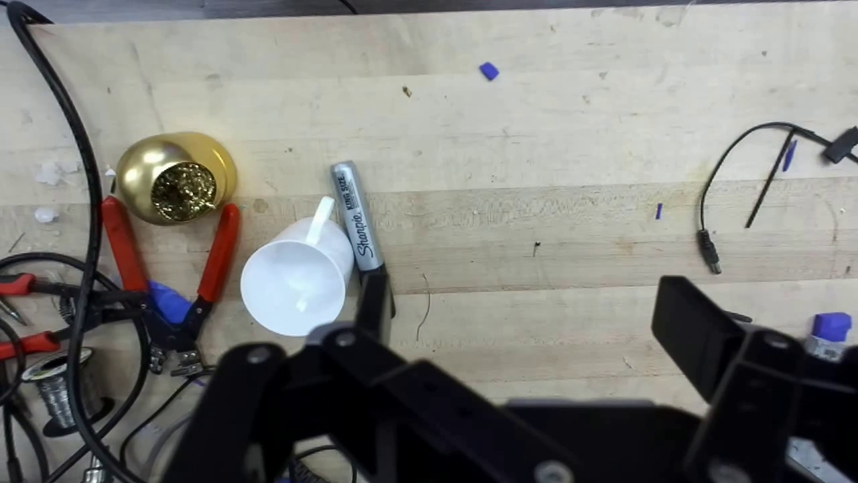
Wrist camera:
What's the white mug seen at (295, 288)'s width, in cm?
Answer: It's about 9.0 centimeters across.
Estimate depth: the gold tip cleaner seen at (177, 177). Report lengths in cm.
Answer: The camera is 34.6 centimeters from the gold tip cleaner seen at (177, 177).
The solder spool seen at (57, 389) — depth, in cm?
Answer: The depth is 40.8 centimeters.
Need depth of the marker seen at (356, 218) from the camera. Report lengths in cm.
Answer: 39.4 centimeters or so.
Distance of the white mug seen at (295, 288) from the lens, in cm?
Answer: 34.4 centimeters, roughly.
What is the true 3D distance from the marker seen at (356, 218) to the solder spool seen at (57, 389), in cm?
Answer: Somewhere around 28.8 centimeters.
